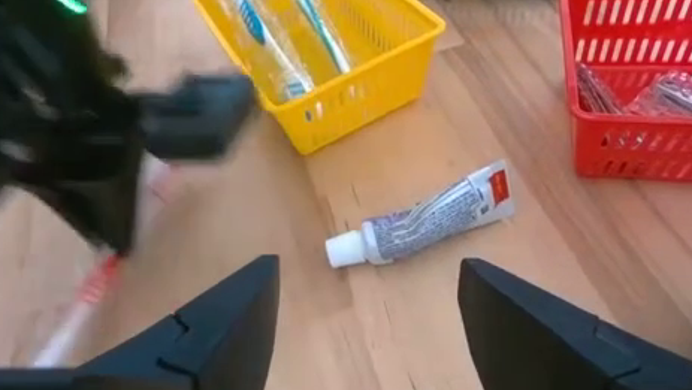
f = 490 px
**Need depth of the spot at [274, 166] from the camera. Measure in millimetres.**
309 millimetres.

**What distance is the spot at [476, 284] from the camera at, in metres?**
0.097 metres.

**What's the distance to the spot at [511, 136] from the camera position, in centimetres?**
29.3 centimetres.

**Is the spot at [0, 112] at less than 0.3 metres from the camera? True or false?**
True.

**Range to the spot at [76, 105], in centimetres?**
20.1 centimetres.

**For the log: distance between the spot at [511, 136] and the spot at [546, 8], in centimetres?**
13.1 centimetres.

